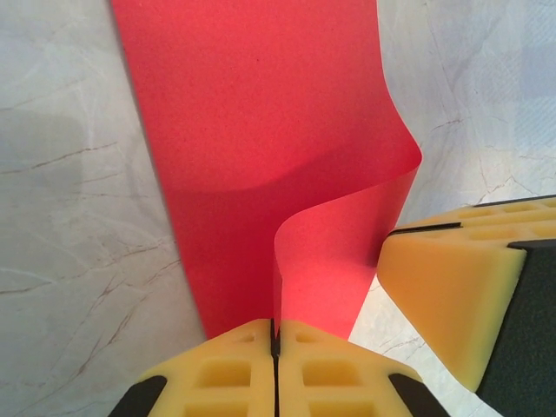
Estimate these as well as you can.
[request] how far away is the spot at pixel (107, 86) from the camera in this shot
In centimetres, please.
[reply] 7.5
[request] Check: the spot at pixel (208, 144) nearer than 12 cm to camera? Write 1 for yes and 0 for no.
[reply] 1
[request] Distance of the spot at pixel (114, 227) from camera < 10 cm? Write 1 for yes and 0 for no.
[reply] 1
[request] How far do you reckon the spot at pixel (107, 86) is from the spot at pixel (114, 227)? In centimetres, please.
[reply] 3.2
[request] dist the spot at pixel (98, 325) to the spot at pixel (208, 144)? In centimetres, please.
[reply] 5.1
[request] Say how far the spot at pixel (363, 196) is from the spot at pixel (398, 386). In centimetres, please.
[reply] 7.6
